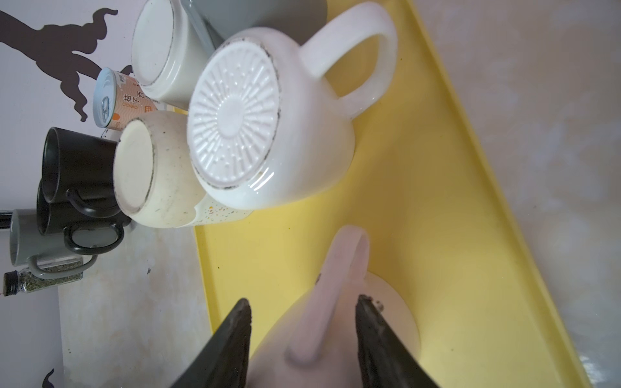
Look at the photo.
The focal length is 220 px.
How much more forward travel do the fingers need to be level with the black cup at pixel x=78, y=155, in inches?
7.5
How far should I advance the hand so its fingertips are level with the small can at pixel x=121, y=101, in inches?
9.3
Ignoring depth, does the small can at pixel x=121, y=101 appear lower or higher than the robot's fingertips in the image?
higher
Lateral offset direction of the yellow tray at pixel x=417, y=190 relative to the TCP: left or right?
right
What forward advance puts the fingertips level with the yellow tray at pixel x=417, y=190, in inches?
2.5
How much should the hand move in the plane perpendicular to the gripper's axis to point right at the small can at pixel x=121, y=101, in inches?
9.0 to the left / 2.0 up
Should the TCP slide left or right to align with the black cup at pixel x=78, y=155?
left
